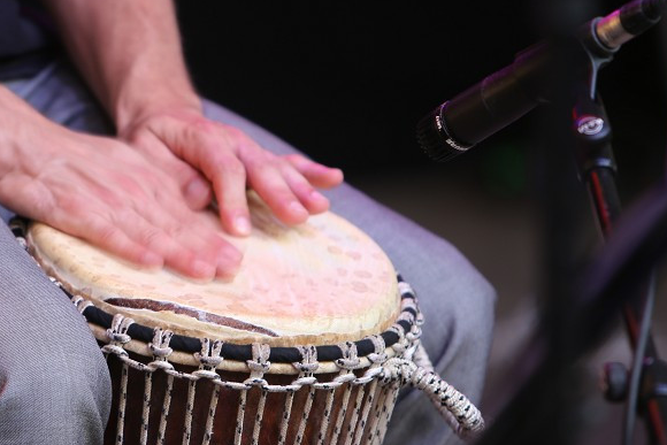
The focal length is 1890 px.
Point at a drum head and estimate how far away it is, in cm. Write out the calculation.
Location: (258, 298)
Opposite edges: (35, 256), (396, 290)
Size in the image = sqrt((396 - 35)**2 + (290 - 256)**2) = 363 px
Physical size ~ 26.0 cm
Depth = focal length * physical size / size in the image = 1890 * 26.0 / 363 = 135.4 cm
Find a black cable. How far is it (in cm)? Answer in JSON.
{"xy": [650, 290], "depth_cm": 116.8}
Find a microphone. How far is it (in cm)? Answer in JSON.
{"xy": [521, 84], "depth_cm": 118.5}
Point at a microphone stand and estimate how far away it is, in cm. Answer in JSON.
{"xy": [646, 386], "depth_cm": 120.1}
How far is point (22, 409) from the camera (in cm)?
124.9
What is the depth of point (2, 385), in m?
1.252
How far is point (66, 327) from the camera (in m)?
1.289
